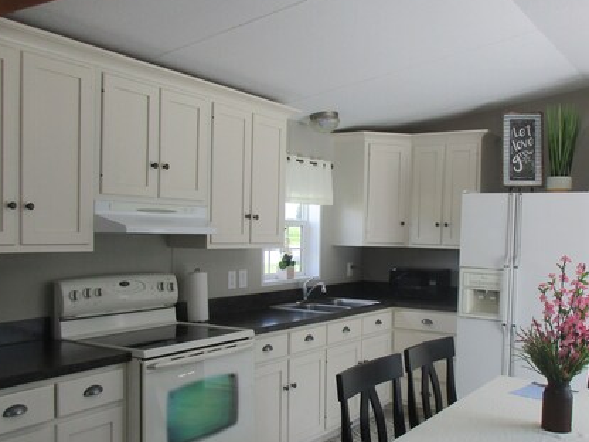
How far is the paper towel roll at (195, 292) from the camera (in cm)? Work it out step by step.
Opposite edges: (196, 268), (197, 322)
Real span: about 31.6 cm
Apparent span = sqrt((197 - 196)^2 + (322 - 268)^2) = 54 px
Focal length: about 610 px
Depth = focal length * real span / apparent span = 610 * 31.6 / 54 = 357.0 cm
